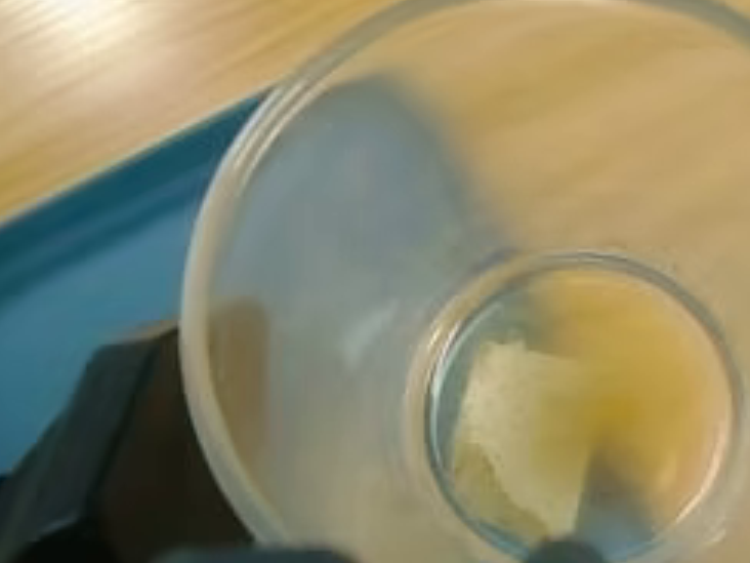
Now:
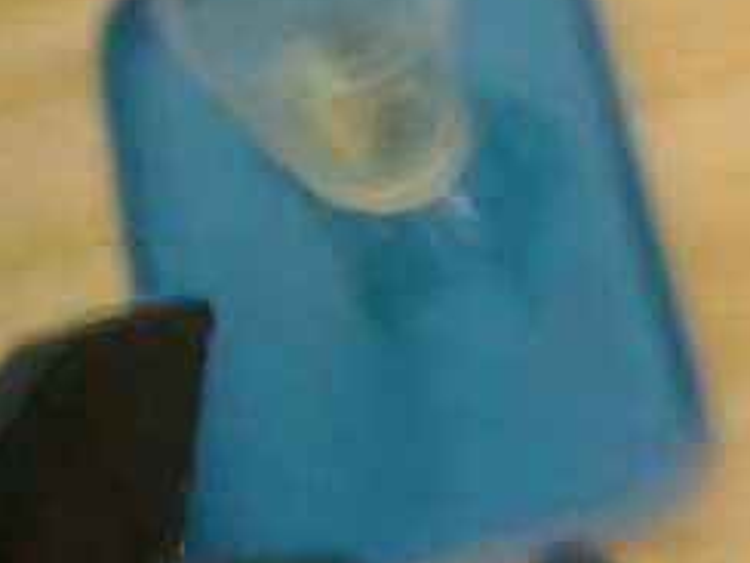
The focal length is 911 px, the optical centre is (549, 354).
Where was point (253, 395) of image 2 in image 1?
out of view
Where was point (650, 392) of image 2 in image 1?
out of view
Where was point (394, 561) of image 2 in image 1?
out of view
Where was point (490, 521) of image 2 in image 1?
out of view
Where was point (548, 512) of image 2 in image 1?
out of view
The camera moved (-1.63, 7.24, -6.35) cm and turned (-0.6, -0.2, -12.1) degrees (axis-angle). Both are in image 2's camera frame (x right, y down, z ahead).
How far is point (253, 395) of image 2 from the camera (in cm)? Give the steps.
In image 1: out of view, so can't triangulate
Depth by eye ≈ 29.9 cm
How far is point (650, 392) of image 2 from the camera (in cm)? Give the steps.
In image 1: out of view, so can't triangulate
Depth by eye ≈ 29.2 cm
